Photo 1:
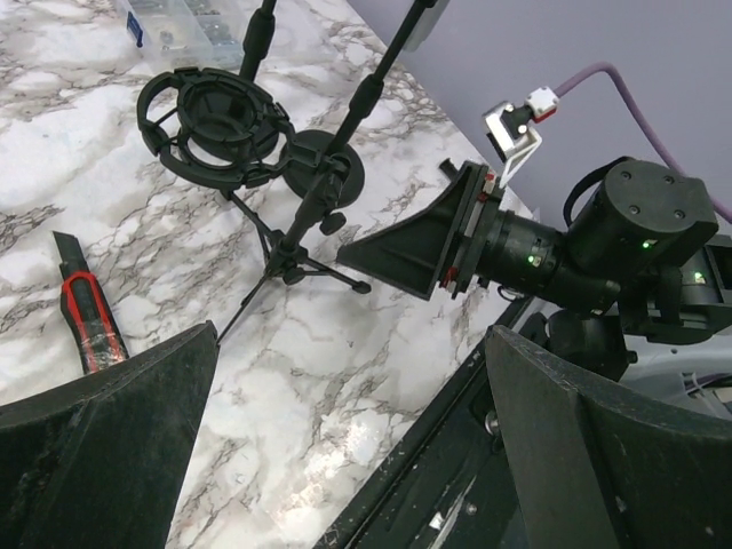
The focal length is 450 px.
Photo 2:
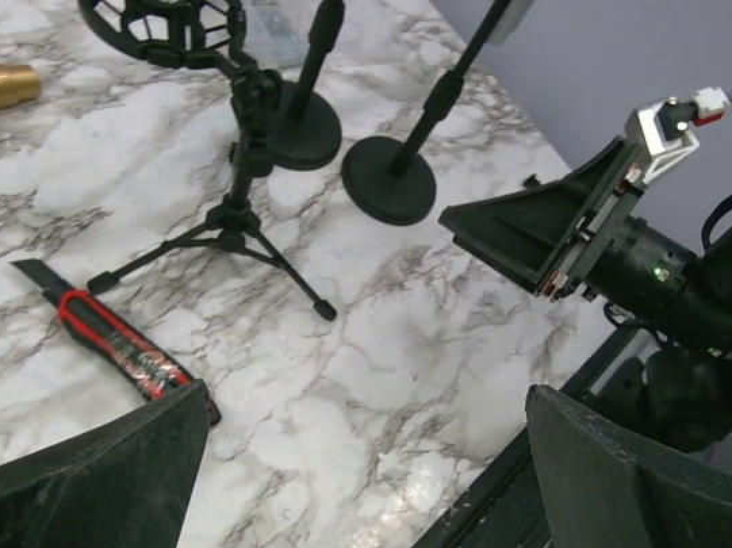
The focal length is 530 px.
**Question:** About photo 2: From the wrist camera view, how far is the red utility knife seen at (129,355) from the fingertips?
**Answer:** About 0.304 m.

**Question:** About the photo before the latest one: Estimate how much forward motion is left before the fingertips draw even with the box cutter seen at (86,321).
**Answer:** 0.125 m forward.

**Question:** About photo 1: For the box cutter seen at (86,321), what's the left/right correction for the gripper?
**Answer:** 0.224 m left to line up with the box cutter seen at (86,321).

